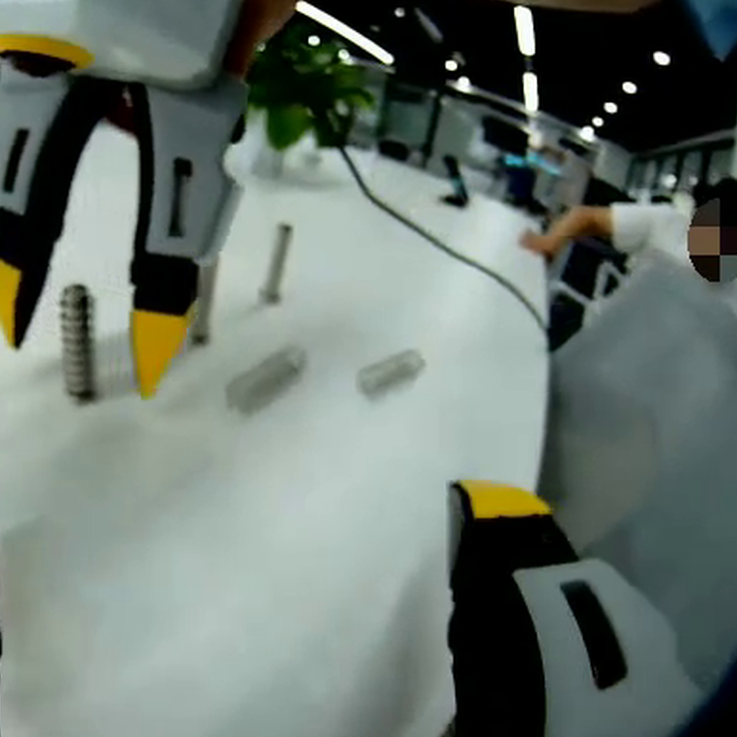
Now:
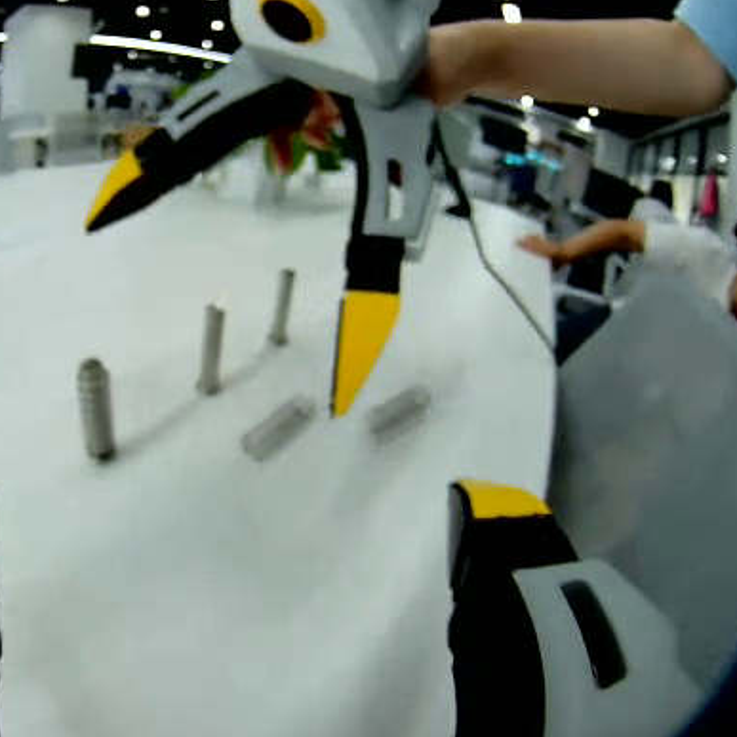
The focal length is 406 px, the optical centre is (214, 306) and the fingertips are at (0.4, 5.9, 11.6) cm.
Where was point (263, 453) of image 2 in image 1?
[252, 405]
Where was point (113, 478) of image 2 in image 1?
[95, 419]
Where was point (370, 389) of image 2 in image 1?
[359, 352]
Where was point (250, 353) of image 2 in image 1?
[242, 306]
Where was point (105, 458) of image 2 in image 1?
[86, 396]
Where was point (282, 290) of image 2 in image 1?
[278, 246]
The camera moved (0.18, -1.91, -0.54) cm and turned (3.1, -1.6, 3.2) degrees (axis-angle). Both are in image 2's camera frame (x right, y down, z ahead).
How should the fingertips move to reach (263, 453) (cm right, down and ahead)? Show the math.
Same point in image 1: (252, 405)
Lens distortion: too large to triangulate
Depth ~ 20.6 cm
Right of the camera ~ 2.6 cm
Down from the camera ~ 7.9 cm
Offset = (right, down, depth) - fingertips = (2.6, 7.9, 20.6) - (0.4, 5.9, 11.6) = (2.2, 2.0, 9.0) cm
If I closed now, would that point be between the fingertips? no
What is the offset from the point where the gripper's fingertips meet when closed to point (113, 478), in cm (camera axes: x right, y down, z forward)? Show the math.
Same point in image 1: (95, 419)
Lens distortion: too large to triangulate
Depth ~ 18.1 cm
Right of the camera ~ -4.9 cm
Down from the camera ~ 8.4 cm
Offset = (right, down, depth) - fingertips = (-4.9, 8.4, 18.1) - (0.4, 5.9, 11.6) = (-5.3, 2.5, 6.5) cm
If I closed now, would that point be between the fingertips? no
